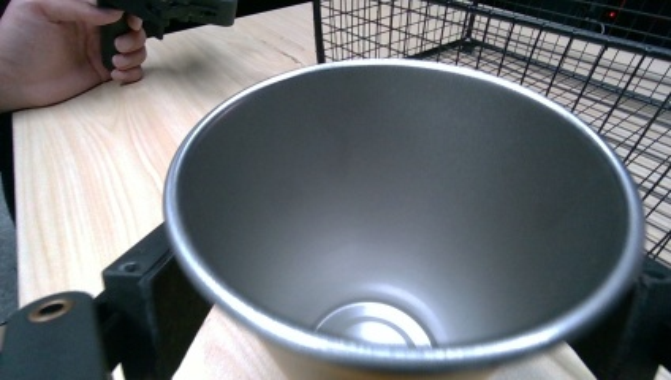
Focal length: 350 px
| the surface at (x=420, y=212) camera range | 4.5 inches |
| the surface at (x=250, y=49) depth value | 16.2 inches |
| the surface at (x=125, y=38) observed depth | 12.8 inches |
| more distant of the surface at (x=83, y=238) / the surface at (x=214, y=311) | the surface at (x=83, y=238) |
